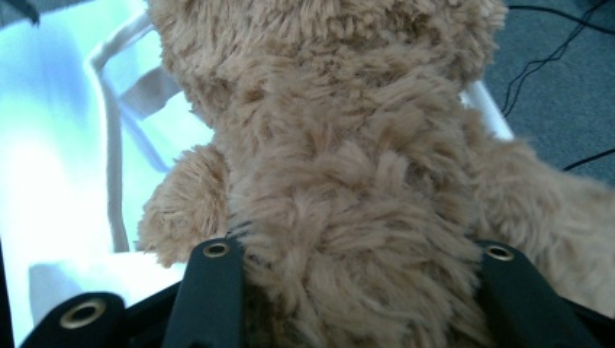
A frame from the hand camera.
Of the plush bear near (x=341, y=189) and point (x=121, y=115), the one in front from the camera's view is the plush bear near (x=341, y=189).
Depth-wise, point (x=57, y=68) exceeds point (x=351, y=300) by 13.2 inches.
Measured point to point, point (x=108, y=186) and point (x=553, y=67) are 54.7 inches apart.
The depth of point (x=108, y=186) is 14.1 inches.
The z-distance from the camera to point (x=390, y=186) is 2.9 inches.
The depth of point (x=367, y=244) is 2.7 inches.
